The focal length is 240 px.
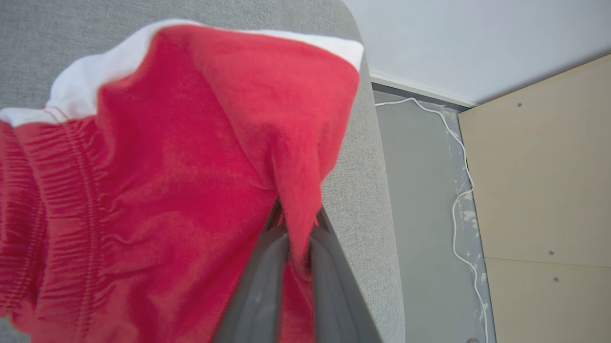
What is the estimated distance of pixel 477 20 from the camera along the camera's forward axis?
1.581 ft

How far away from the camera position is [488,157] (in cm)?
89.9

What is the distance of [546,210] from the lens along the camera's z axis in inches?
28.82

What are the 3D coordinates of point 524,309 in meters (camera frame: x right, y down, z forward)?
(0.787, 0.500, 0.781)

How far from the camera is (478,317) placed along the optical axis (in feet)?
2.699

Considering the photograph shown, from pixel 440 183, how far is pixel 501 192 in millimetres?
233

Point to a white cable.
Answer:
(454, 228)

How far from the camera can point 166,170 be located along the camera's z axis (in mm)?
150

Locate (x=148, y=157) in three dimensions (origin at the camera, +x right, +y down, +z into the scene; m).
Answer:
(-0.101, -0.008, 0.148)

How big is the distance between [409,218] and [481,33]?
558 millimetres

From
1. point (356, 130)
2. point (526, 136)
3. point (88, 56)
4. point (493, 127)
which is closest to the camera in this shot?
point (88, 56)

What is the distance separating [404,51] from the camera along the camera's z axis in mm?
578

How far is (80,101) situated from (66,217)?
70 millimetres

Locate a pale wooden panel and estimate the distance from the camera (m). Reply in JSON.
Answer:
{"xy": [539, 182], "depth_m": 0.753}

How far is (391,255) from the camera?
259 mm

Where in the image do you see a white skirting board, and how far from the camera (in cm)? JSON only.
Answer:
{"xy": [420, 87], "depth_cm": 78.3}

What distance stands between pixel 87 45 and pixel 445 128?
1082mm

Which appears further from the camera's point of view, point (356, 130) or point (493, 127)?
point (493, 127)

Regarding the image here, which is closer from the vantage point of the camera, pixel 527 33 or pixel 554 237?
pixel 527 33

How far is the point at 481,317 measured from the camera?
0.830 m

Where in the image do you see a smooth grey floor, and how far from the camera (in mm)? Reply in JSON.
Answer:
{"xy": [420, 199], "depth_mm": 825}
